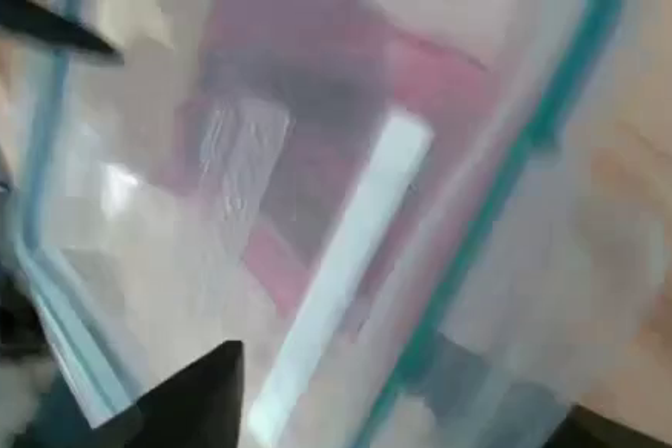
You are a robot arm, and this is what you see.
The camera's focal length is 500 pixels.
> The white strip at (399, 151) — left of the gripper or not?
no
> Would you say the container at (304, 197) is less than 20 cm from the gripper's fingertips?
yes
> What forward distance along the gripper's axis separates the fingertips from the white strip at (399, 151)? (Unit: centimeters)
around 8.7 cm
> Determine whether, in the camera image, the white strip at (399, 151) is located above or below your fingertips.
above
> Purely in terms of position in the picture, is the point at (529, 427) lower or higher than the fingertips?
lower
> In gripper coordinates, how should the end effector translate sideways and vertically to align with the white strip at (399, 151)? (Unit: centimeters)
right by 2.8 cm, up by 3.6 cm
